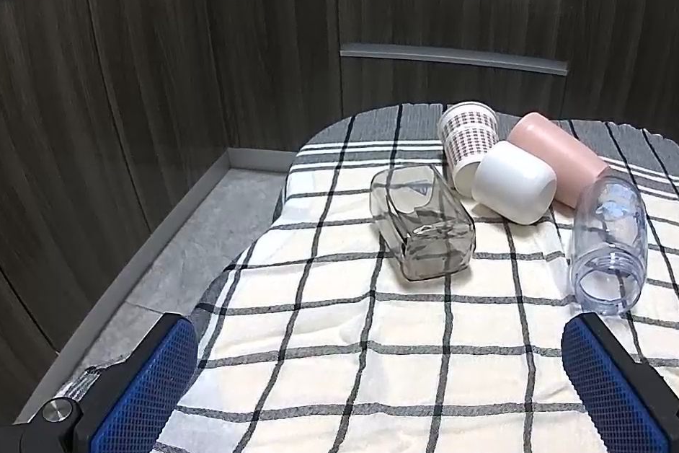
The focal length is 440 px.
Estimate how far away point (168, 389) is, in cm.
8.6
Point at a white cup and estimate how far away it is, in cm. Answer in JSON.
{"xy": [514, 181], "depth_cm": 40.0}
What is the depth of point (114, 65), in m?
0.802
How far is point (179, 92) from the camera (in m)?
1.066
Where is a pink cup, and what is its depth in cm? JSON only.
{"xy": [574, 161], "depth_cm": 42.0}
